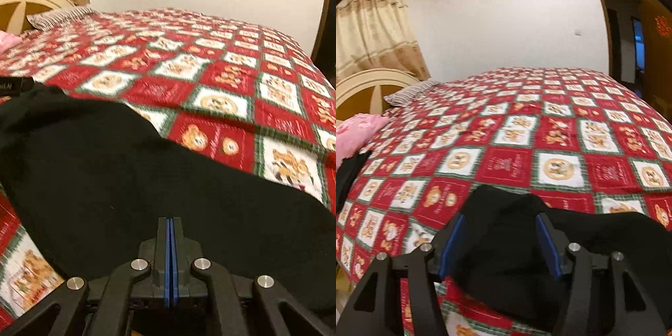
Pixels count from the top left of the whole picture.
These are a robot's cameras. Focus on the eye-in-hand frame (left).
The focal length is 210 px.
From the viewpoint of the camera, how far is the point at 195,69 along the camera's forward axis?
35.3cm

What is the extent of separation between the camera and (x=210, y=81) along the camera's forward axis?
0.32 metres

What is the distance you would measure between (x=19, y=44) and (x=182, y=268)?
4.177 feet

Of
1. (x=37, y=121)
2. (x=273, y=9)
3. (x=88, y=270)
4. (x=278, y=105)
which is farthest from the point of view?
(x=273, y=9)

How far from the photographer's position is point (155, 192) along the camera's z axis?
0.507ft

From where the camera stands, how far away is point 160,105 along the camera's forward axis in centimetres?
26.5

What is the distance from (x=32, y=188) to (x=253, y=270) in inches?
7.90

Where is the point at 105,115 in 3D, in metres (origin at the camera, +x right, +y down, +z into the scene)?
(-0.066, -0.055, 0.205)

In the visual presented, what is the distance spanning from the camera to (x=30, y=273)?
0.416 ft

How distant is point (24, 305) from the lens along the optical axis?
0.11 meters

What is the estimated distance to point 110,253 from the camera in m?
0.13

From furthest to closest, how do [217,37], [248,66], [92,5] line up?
[92,5] > [217,37] > [248,66]

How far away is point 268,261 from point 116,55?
0.48 metres

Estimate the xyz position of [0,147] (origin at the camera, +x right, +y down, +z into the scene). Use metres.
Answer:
(-0.206, -0.026, 0.190)

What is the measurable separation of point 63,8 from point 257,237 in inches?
82.31

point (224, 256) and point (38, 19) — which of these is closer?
point (224, 256)

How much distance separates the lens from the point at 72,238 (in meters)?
0.14

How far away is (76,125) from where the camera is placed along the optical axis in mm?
206

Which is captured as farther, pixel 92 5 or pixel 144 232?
pixel 92 5

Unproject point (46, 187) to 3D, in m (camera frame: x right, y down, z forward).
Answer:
(-0.111, 0.018, 0.163)

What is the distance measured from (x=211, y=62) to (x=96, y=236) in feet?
1.31

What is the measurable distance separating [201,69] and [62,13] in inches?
63.93

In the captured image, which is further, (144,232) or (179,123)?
(179,123)
